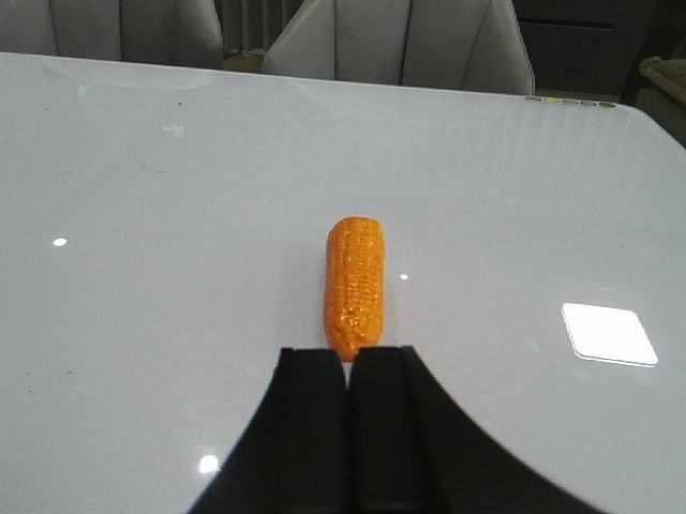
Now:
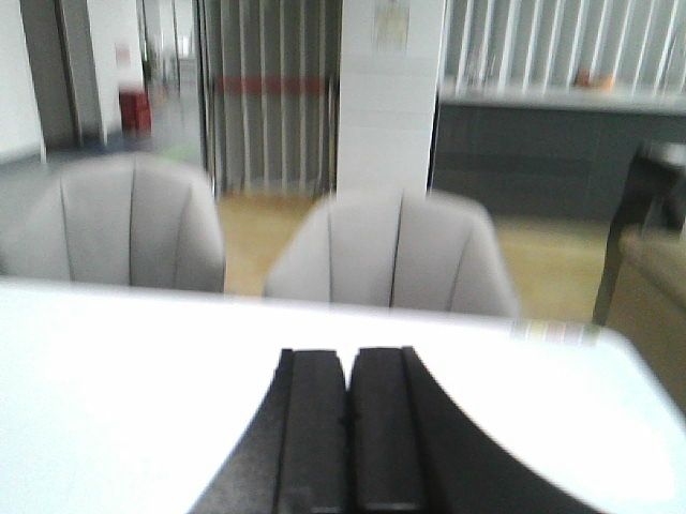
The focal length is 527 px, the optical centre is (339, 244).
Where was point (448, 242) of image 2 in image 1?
[464, 15]
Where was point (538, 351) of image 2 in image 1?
[553, 111]
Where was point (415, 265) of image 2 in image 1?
[426, 44]
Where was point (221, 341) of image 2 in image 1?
[220, 92]
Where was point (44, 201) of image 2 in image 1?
out of view
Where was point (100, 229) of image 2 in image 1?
[88, 14]
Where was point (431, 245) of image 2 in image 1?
[445, 20]
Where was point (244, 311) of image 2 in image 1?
[244, 75]
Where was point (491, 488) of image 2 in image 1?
on the gripper
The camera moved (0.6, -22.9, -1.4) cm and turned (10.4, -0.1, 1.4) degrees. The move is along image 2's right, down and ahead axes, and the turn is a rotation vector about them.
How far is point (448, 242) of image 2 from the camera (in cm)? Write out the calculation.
Match in image 1: (464, 15)
Lens distortion: small
Corrected for the turn = (464, 15) rotated by (-10.4, 0.1, -1.4) degrees = (453, 119)
Disparity in y = 119 - 242 = -123 px
Pixels from centre = 119 - 244 = -125 px
Depth = (focal length * move down - pixels from centre * move ahead) / disparity = (527 * (-22.9) - (-125) * (-1.4)) / (-123) = (-12068.3 - 175) / (-123) = -12243.3 / (-123) = 99.5 cm
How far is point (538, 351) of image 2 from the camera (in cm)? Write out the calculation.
Match in image 1: (553, 111)
Lens distortion: small
Corrected for the turn = (553, 111) rotated by (-10.4, 0.1, -1.4) degrees = (546, 204)
Disparity in y = 204 - 351 = -147 px
Pixels from centre = 204 - 244 = -40 px
Depth = (focal length * move down - pixels from centre * move ahead) / disparity = (527 * (-22.9) - (-40) * (-1.4)) / (-147) = (-12068.3 - 56) / (-147) = -12124.3 / (-147) = 82.5 cm
